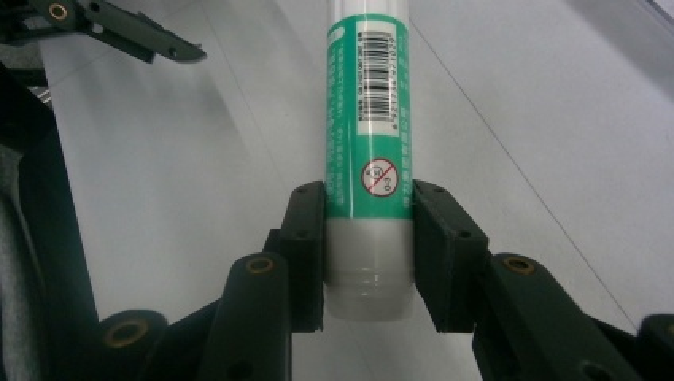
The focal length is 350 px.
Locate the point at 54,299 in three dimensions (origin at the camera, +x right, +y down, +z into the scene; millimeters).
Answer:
(-201, 78, 245)

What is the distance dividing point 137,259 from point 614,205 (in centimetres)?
20.4

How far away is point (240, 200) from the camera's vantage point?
16.0cm

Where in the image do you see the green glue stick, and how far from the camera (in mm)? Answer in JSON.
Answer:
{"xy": [369, 159], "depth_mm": 75}

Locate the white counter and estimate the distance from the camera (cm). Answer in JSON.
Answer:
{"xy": [539, 102], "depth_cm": 14.5}

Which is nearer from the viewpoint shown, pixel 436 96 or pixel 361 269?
pixel 361 269

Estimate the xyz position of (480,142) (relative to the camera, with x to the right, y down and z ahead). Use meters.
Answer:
(0.061, -0.020, 0.145)

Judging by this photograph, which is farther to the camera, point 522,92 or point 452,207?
point 522,92

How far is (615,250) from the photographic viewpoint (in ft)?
0.413

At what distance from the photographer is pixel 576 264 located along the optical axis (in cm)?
12.7

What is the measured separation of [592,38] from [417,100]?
0.079m

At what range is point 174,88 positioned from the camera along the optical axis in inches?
7.23

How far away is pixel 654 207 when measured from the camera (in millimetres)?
127

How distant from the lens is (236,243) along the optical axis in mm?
155

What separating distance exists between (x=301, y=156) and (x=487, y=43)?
99 millimetres

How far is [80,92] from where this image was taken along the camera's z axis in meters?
0.195

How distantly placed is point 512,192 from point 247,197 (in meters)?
0.114

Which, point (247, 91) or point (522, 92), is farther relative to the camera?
point (247, 91)

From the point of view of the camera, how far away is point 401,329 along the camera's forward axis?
0.437ft
